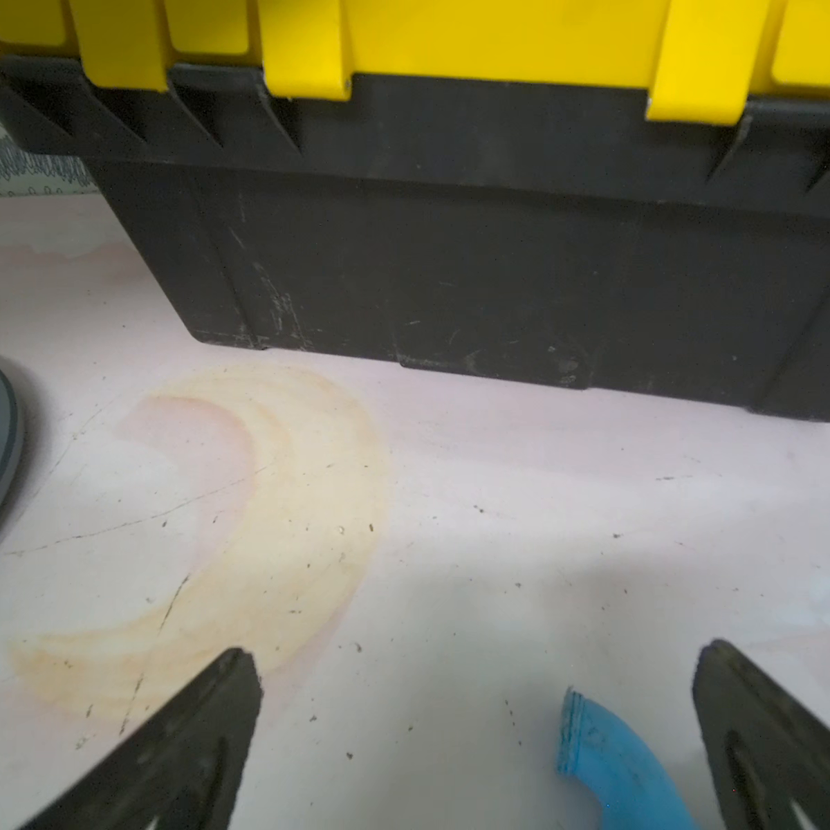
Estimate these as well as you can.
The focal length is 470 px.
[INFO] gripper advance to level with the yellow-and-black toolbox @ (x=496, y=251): 4.7 inches
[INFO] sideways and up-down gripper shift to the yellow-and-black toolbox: 0.3 inches right; 2.3 inches up
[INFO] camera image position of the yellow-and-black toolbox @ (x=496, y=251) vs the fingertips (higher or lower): higher
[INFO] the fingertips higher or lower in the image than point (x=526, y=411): lower
